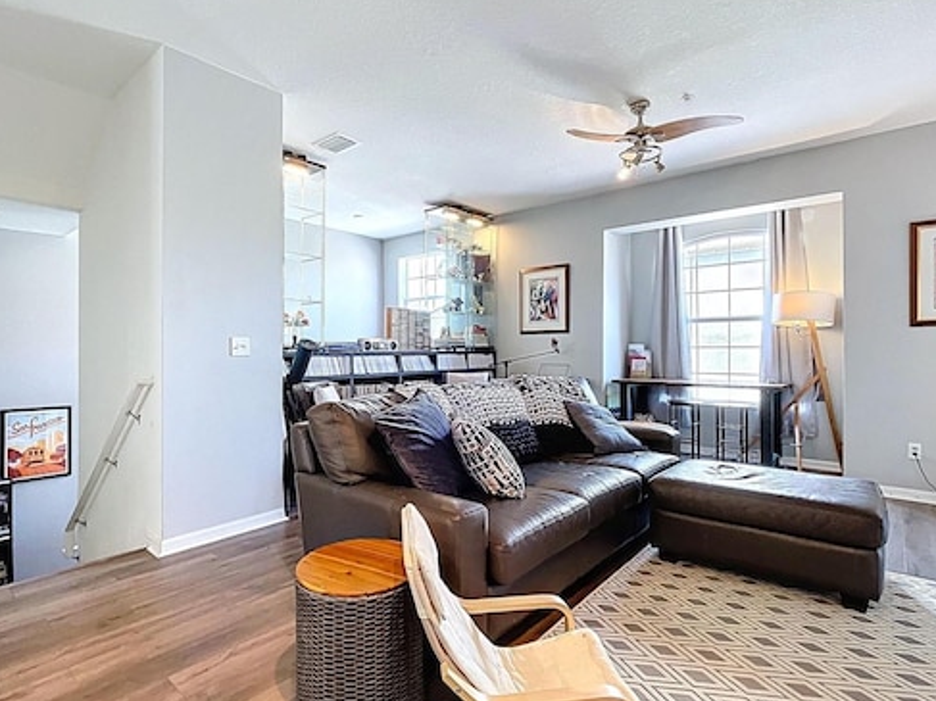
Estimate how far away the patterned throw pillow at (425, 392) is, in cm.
286.5
